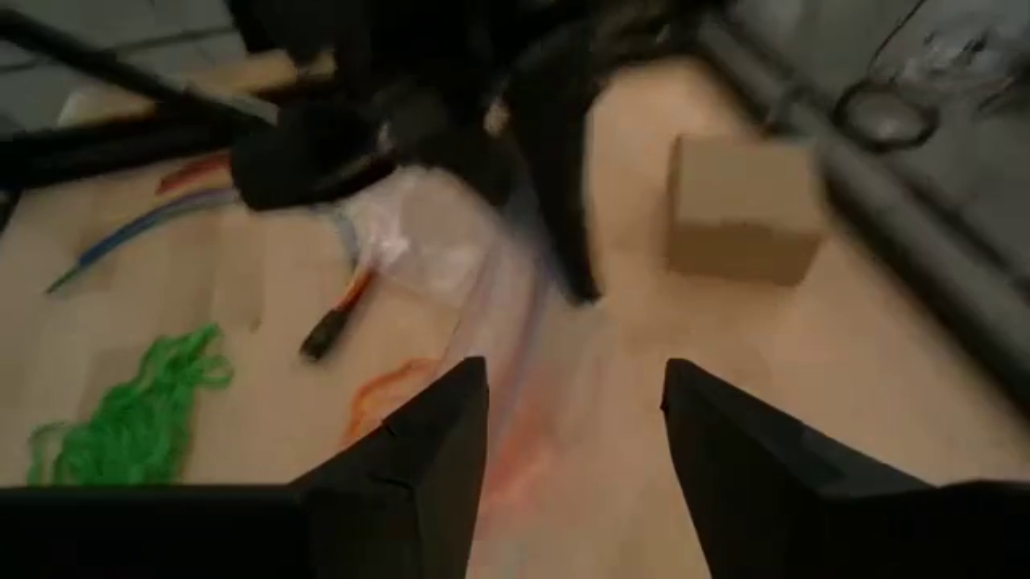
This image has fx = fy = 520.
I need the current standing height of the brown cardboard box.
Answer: around 5.2 centimeters
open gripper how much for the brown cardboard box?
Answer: around 10.6 centimeters
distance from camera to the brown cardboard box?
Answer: around 37.5 centimeters
